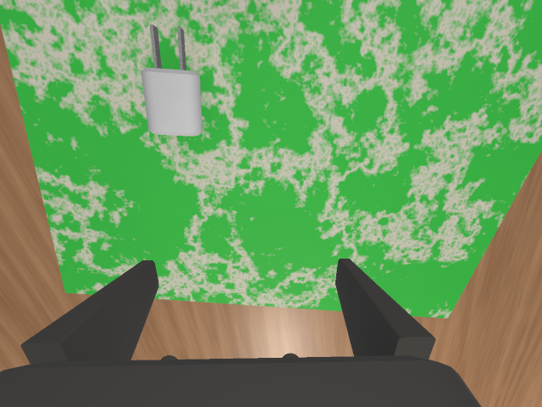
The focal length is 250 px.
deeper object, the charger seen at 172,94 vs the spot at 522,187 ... the spot at 522,187
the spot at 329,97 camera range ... 14.6 centimeters
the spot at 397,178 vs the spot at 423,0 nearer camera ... the spot at 423,0
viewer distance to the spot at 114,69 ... 13.6 centimeters
